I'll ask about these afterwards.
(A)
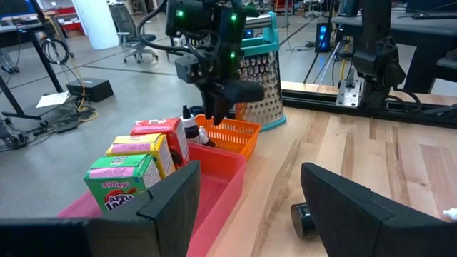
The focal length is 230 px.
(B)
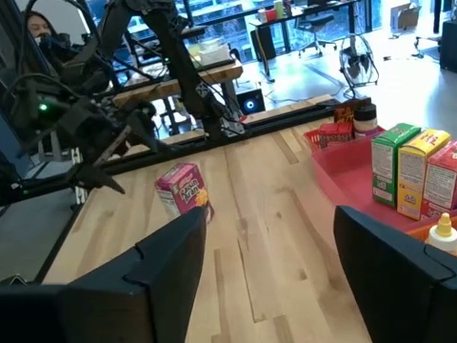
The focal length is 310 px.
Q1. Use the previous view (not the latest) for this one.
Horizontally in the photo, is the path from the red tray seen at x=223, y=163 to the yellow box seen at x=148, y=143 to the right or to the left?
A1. left

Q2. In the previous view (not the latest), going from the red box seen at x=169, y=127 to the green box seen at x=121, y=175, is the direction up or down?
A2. down

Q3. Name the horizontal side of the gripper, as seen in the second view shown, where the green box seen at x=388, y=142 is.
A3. right

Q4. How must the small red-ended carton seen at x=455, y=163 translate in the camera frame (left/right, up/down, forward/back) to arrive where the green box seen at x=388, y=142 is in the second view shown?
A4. 2.0 in to the left, 1.3 in up, 3.1 in forward

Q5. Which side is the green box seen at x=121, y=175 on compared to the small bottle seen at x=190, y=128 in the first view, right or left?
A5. left

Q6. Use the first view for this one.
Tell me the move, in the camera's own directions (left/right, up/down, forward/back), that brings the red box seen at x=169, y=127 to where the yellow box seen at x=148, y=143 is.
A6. 0.7 in to the left, 0.9 in down, 1.5 in back

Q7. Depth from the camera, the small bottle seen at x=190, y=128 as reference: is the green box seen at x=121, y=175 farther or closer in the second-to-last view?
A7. closer

